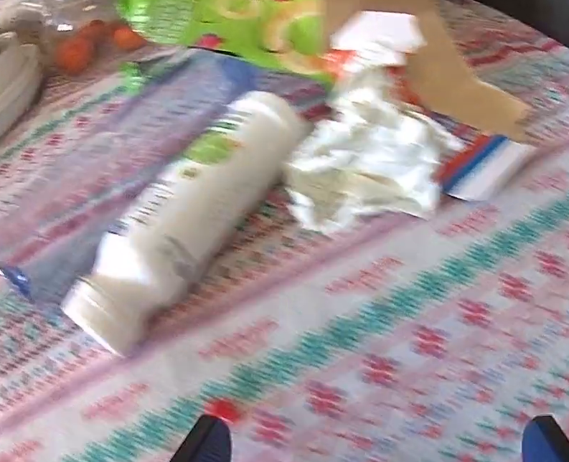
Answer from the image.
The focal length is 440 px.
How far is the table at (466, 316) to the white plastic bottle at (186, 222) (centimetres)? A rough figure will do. The actual distance between the table at (466, 316) and the white plastic bottle at (186, 222) is close to 14 cm.
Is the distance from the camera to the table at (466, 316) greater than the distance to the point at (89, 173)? Nope.
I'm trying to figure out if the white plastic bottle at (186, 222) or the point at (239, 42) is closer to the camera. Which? Of the white plastic bottle at (186, 222) and the point at (239, 42), the one in front from the camera's view is the white plastic bottle at (186, 222).
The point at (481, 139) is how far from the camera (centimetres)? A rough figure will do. Relative to the camera, the point at (481, 139) sits at a depth of 26 cm.
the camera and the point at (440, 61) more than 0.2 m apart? Yep.
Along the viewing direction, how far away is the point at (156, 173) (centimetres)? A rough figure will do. From the viewpoint of this photo, the point at (156, 173) is 29 cm away.
